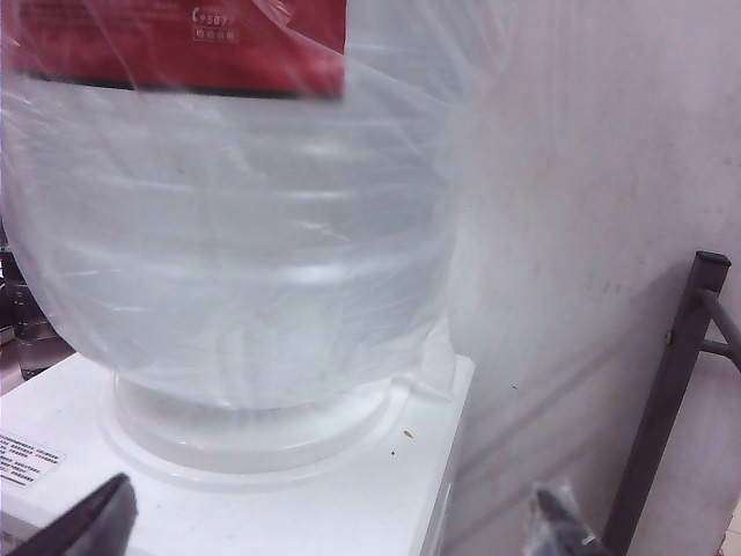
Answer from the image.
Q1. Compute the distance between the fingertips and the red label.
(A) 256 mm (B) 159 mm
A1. (B)

